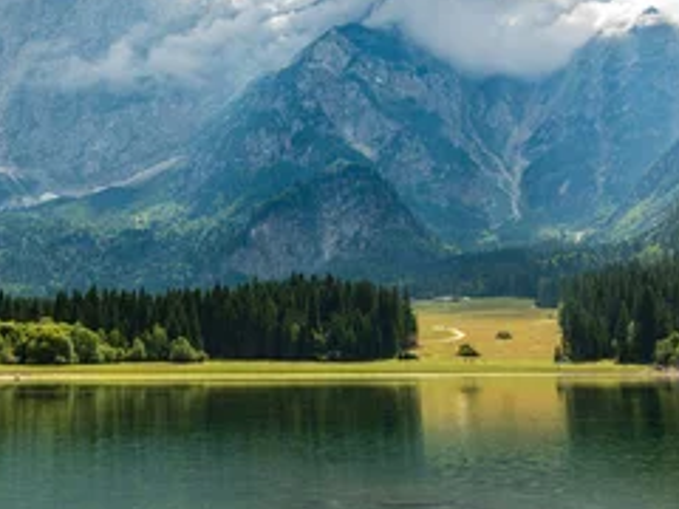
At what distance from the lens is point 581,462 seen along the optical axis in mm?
73689

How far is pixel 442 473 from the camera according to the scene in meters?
67.5

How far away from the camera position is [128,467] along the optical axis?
220 feet

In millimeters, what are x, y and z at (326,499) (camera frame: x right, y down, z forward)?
(-785, 11776, 56214)

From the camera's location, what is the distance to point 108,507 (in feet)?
168

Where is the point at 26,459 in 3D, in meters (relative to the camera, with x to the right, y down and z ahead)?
(-19.58, 12.97, 70.12)

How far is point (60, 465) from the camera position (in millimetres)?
67646

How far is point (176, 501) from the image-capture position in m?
53.6

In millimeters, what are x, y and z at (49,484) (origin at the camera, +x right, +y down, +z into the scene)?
(-15135, 12111, 58611)

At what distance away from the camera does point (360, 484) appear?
6201 centimetres

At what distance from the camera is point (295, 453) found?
255ft

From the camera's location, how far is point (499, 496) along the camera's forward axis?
57.9m
